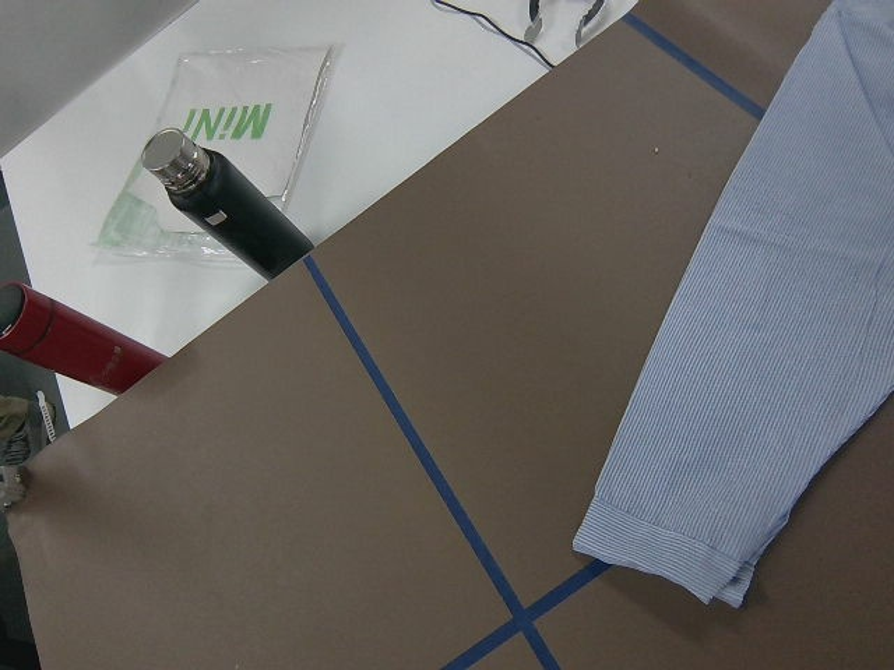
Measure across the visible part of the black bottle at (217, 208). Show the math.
Actual size ≈ 6.8 cm
Opposite edges: (201, 226), (247, 177)
Apparent size = √((247 − 201)² + (226 − 177)²) = 67 px
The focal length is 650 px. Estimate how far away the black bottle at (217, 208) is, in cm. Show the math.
Depth = focal length × actual size ÷ apparent size = 650 × 6.8 ÷ 67 = 66.0 cm
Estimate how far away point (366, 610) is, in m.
0.506
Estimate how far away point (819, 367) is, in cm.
46.6
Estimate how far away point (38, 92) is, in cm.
103.9
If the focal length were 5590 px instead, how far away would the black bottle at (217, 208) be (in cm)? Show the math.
Depth = focal length × actual size ÷ apparent size = 5590 × 6.8 ÷ 67 = 567.3 cm
